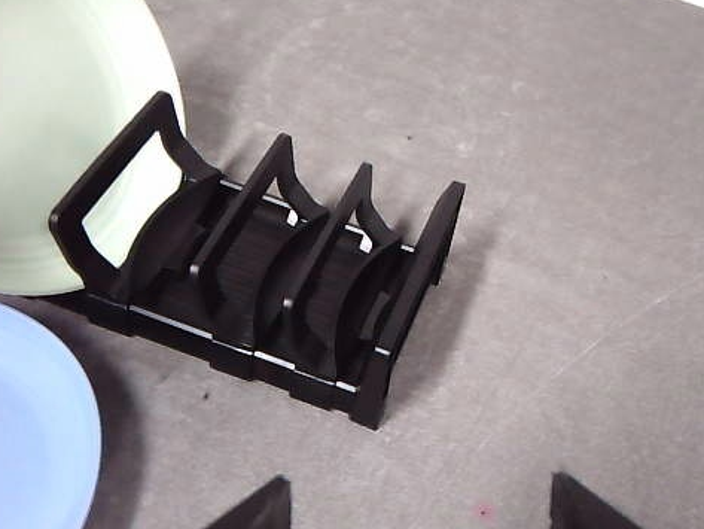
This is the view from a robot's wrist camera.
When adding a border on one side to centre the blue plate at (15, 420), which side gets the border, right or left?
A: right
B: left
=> B
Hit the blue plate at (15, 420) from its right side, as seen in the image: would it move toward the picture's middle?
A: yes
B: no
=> B
